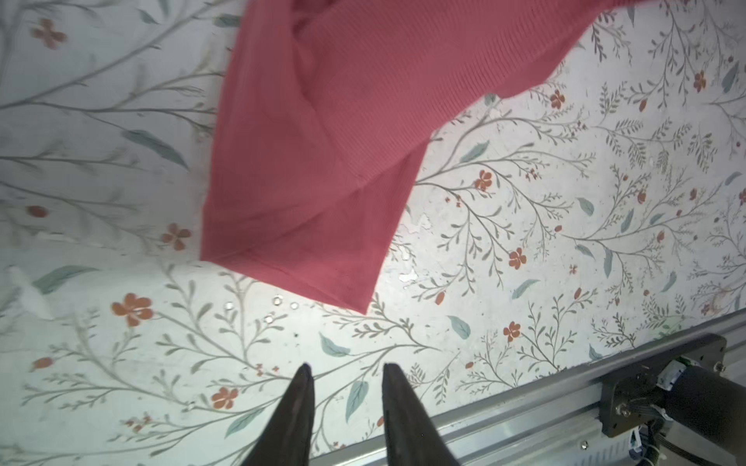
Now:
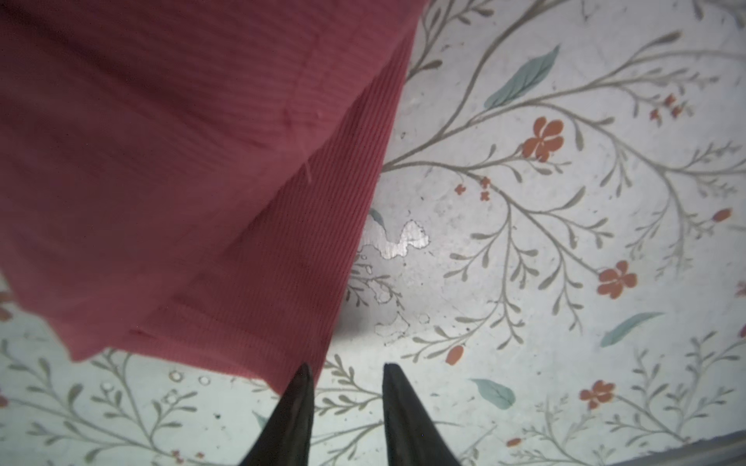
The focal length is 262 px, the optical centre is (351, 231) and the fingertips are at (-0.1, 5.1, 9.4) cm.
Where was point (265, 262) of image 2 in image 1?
[354, 226]
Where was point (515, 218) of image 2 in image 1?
[471, 218]
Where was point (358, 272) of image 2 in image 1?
[394, 240]
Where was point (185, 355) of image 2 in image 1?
[292, 284]
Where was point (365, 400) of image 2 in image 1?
[388, 327]
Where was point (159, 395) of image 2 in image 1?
[261, 316]
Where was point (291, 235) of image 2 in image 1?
[370, 212]
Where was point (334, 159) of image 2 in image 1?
[394, 174]
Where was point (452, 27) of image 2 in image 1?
[447, 125]
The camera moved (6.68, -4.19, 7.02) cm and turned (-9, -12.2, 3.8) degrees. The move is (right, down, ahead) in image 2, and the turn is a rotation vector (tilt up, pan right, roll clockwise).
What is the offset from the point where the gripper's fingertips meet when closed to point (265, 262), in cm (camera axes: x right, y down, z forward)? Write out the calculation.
Match in image 1: (354, 226)
Lens distortion: small
With the camera's turn undone = (354, 226) rotated by (9, 12.2, -3.8) degrees = (410, 181)
Parallax in x = 410 - 265 = 145 px
Pixels from centre = 410 - 351 = 59 px
Depth = (focal length * move right - pixels from centre * move ahead) / parallax = (262 * 6.68 - 59 * 7.02) / 145 = (1750.16 - 414.18) / 145 = 1335.98 / 145 = 9.2 cm
Right of the camera = (x - centre x) * depth / focal length = (265 - 351) * 9.2 / 262 = -3.0 cm
Down from the camera = (y - centre y) * depth / focal length = (262 - 231) * 9.2 / 262 = 1.1 cm
From the fingertips = (right, down, depth) - fingertips = (-3.0, 1.1, 9.2) - (-0.1, 5.1, 9.4) = (-2.9, -4.0, -0.2) cm
Between the fingers? no
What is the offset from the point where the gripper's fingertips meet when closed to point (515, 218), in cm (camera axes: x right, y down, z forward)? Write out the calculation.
Match in image 1: (471, 218)
Lens distortion: small
With the camera's turn undone = (471, 218) rotated by (9, 12.2, -3.8) degrees = (549, 160)
Parallax in y = 160 - 218 = -58 px
Pixels from centre = 160 - 231 = -71 px
Depth = (focal length * move down - pixels from centre * move ahead) / parallax = (262 * (-4.19) - (-71) * 7.02) / (-58) = (-1097.78 - (-498.42)) / (-58) = -599.36 / (-58) = 10.3 cm
Right of the camera = (x - centre x) * depth / focal length = (515 - 351) * 10.3 / 262 = 6.4 cm
Down from the camera = (y - centre y) * depth / focal length = (218 - 231) * 10.3 / 262 = -0.5 cm
From the fingertips = (right, down, depth) - fingertips = (6.4, -0.5, 10.3) - (-0.1, 5.1, 9.4) = (6.5, -5.6, 0.9) cm
Between the fingers? no
